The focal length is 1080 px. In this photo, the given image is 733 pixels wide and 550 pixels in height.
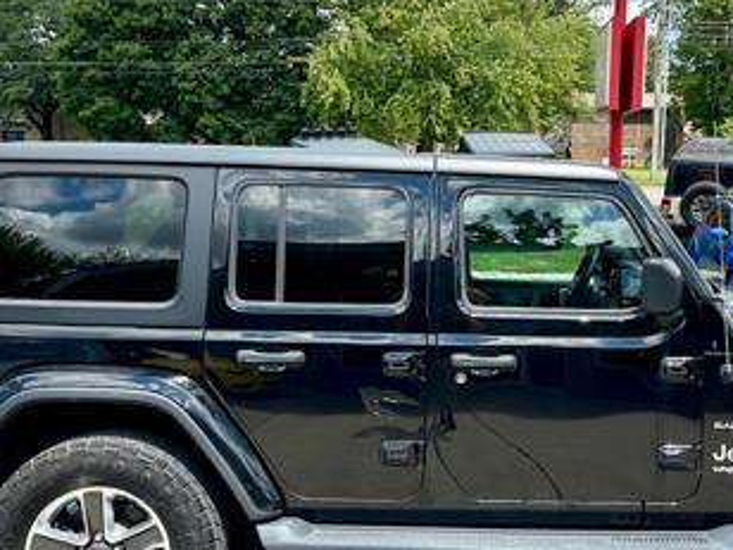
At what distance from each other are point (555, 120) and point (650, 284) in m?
47.6

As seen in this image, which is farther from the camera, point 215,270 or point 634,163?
point 634,163

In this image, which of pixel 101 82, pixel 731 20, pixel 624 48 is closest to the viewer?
pixel 624 48

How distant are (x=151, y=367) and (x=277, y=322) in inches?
18.5

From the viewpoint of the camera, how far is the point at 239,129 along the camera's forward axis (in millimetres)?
45960

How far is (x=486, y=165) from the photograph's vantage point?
397 centimetres

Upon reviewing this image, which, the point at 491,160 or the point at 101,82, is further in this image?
the point at 101,82

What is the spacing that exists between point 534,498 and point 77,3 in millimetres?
48458

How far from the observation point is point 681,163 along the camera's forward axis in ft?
67.2

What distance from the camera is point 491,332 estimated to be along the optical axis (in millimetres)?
3822

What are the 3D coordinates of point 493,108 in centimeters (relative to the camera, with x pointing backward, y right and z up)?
(-3843, 456, 595)

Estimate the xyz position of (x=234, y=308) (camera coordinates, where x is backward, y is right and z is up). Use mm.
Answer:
(-3918, -460, -118)

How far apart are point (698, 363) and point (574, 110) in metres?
51.0

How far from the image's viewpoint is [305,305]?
3911mm

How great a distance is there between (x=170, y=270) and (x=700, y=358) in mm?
1924

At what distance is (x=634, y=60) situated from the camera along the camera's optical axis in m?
8.99

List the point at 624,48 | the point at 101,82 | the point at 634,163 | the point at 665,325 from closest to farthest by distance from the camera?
the point at 665,325 → the point at 624,48 → the point at 101,82 → the point at 634,163

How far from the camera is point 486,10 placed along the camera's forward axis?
4089cm

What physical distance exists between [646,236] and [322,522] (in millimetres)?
1577

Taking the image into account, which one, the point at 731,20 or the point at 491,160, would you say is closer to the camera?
the point at 491,160

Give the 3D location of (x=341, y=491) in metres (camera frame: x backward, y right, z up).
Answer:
(-3.91, -0.09, -0.78)

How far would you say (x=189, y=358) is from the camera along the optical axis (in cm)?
391

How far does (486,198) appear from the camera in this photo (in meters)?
3.95
